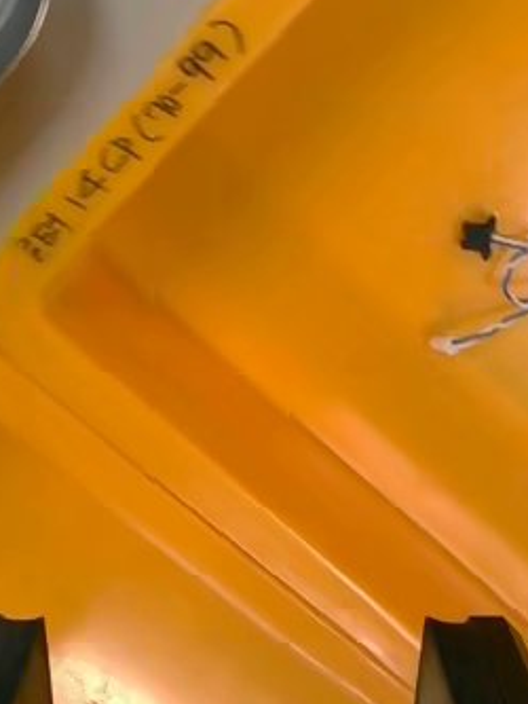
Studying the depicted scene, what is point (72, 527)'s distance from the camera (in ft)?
1.02

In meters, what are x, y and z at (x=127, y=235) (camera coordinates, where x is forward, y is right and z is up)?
(0.273, -0.045, 0.039)

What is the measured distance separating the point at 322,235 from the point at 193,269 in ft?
0.15

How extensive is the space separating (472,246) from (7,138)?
15.7 centimetres

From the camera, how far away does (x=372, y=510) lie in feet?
0.99

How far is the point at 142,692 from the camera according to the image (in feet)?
1.11

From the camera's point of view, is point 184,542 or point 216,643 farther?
point 216,643

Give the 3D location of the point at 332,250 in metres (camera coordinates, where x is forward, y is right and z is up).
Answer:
(0.278, 0.023, 0.034)

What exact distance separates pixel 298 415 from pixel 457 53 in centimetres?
13.3

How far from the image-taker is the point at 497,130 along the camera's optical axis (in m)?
0.27

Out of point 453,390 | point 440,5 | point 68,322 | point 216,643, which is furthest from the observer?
point 216,643

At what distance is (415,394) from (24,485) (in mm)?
143

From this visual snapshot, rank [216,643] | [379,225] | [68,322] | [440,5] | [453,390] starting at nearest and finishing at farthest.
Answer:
[68,322]
[440,5]
[379,225]
[453,390]
[216,643]

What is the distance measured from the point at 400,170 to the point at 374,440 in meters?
0.10

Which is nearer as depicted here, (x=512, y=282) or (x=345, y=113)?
(x=345, y=113)

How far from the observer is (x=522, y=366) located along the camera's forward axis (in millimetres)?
296

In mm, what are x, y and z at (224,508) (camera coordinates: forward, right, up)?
(238, -11, -42)

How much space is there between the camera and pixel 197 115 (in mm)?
195

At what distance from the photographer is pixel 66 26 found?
249 mm

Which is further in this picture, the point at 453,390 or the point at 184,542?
the point at 453,390

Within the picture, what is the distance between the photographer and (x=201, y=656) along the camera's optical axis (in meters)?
0.34

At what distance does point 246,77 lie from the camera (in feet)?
0.84
